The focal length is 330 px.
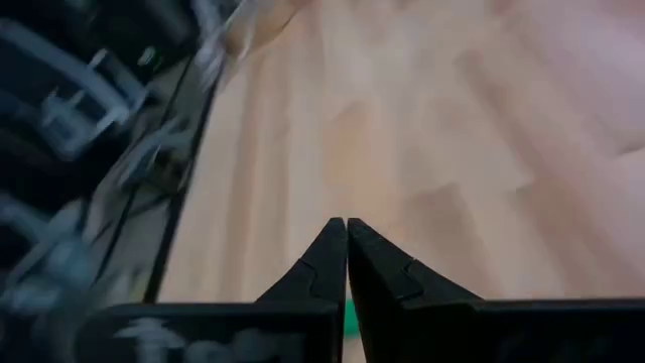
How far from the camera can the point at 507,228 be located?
0.627 ft

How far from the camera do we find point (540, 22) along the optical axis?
0.275 m

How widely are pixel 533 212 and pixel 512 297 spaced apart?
0.053 meters

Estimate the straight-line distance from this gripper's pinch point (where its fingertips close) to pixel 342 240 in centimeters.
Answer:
2.3

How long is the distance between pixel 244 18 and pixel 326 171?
396 mm

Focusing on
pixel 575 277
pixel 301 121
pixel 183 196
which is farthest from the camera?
pixel 183 196

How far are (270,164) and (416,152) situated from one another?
150 mm

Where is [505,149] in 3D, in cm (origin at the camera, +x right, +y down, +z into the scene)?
(12.6, -2.1, 22.2)

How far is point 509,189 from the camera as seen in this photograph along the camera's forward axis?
0.204 metres

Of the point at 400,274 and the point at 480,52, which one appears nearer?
the point at 400,274

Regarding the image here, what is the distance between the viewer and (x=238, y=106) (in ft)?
1.491

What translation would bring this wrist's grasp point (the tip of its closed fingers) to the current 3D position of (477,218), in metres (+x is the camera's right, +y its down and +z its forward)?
(0.087, 0.005, 0.094)

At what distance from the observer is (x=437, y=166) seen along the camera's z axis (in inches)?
9.44

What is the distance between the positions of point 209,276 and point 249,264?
0.043m

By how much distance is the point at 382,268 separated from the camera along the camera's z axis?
71 mm

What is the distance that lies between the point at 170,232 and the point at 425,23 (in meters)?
0.357

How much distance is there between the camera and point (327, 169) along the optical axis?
29.4 cm

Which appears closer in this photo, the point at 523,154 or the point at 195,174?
the point at 523,154

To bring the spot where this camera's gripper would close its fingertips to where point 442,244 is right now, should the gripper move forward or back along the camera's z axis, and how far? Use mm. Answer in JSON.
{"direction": "forward", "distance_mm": 95}

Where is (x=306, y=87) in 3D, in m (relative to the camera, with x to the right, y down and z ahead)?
(-0.017, -0.112, 0.395)

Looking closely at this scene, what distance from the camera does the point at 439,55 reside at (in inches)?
12.29

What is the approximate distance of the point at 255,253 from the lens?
0.904 ft

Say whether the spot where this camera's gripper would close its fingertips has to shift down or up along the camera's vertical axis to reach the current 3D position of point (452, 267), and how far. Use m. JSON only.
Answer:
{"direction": "down", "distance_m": 0.033}

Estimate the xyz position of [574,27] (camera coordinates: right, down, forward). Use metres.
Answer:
(0.199, -0.119, 0.254)

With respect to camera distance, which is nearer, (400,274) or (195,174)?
(400,274)

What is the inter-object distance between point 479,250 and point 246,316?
188mm

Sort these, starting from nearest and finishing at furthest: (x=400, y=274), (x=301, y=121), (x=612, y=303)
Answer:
(x=612, y=303) < (x=400, y=274) < (x=301, y=121)
